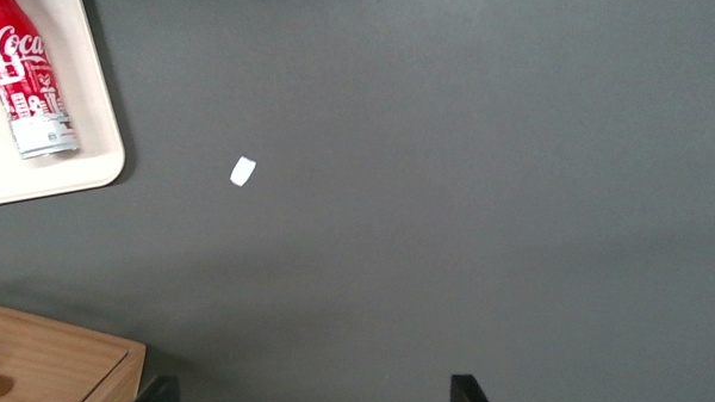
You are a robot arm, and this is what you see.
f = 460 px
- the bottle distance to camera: 42.4 cm
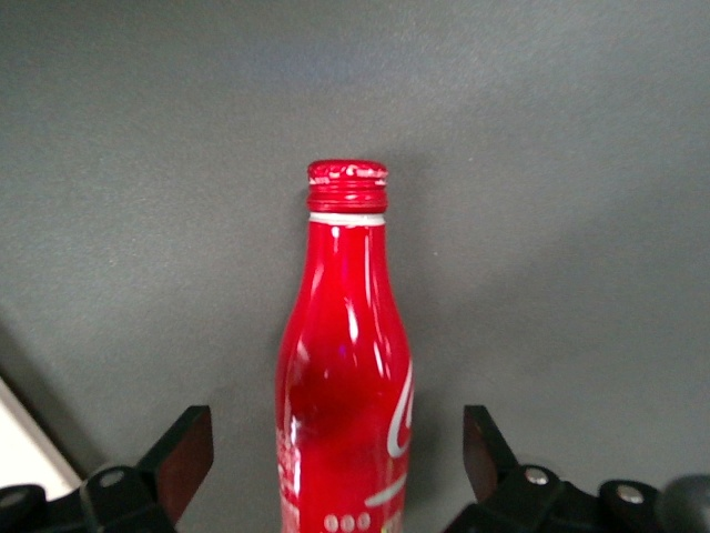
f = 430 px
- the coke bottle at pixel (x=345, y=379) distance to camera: 13.9 cm
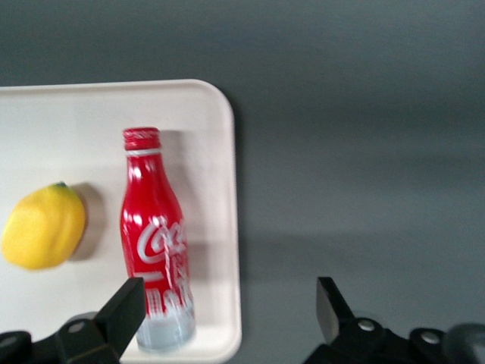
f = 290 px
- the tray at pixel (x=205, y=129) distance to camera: 25.9 cm
